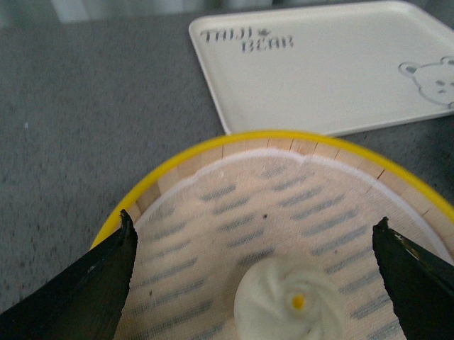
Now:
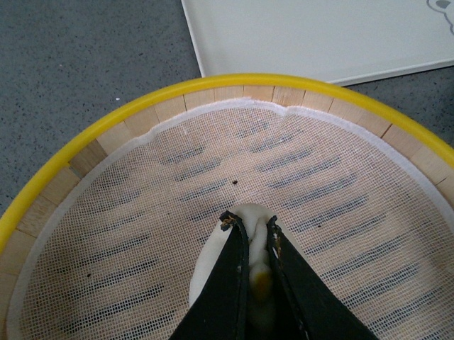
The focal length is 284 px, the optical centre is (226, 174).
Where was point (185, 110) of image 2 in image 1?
[222, 157]
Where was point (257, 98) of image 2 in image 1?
[279, 148]
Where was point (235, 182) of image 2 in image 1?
[265, 215]
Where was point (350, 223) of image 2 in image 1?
[358, 247]
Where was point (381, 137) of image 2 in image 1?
[377, 179]
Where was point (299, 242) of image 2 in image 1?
[321, 265]
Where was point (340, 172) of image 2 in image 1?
[349, 207]
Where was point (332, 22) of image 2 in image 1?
[325, 82]
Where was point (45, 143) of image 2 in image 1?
[89, 182]
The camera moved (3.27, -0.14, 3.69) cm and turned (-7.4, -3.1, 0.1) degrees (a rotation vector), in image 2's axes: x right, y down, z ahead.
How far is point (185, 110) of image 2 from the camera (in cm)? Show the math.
In image 1: (222, 157)
Lens distortion: small
Without the rotation = (222, 157) rotated by (7.4, 3.1, -0.1) degrees = (237, 120)
Disparity in x = 237 - 185 = 52 px
Pixels from centre = 237 - 226 = 11 px
Depth = (focal length · move right - pixels from centre · move ahead) / disparity = (284 · 3.27 - 11 · 3.69) / 52 = (928.68 - 40.59) / 52 = 888.09 / 52 = 17.1 cm
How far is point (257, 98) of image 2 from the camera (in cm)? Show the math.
In image 1: (279, 148)
Lens distortion: small
Without the rotation = (279, 148) rotated by (7.4, 3.1, -0.1) degrees = (296, 110)
Disparity in x = 296 - 257 = 39 px
Pixels from centre = 296 - 226 = 70 px
Depth = (focal length · move right - pixels from centre · move ahead) / disparity = (284 · 3.27 - 70 · 3.69) / 39 = (928.68 - 258.3) / 39 = 670.38 / 39 = 17.2 cm
